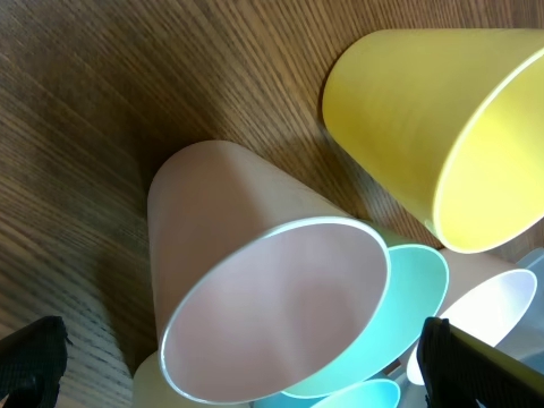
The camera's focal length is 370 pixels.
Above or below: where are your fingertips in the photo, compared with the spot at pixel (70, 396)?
above
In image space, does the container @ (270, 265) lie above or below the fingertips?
above
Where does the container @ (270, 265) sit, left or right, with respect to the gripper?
right
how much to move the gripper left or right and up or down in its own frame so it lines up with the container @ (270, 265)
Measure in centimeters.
right by 1.2 cm; down by 2.6 cm
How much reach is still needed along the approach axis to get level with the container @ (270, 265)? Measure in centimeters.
6.7 cm
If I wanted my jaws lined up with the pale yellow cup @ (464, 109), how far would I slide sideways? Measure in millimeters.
right by 61 mm
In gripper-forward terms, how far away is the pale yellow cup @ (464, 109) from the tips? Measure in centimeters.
3.1 cm
